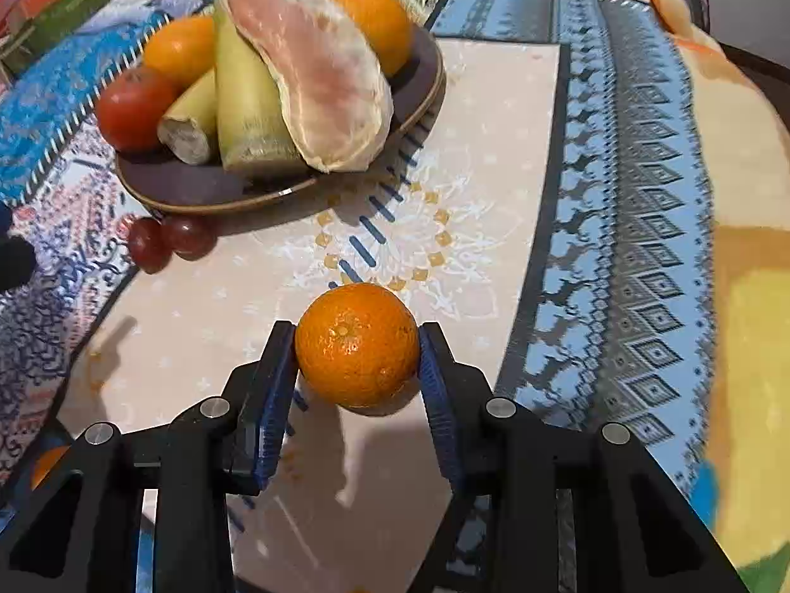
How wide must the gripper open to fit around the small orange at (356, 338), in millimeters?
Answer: About 35 mm.
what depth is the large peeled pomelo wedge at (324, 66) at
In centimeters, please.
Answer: Around 13.9 cm.
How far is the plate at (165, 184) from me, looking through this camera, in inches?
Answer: 7.0 in, roughly.
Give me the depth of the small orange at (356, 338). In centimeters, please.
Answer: Maybe 10.1 cm.
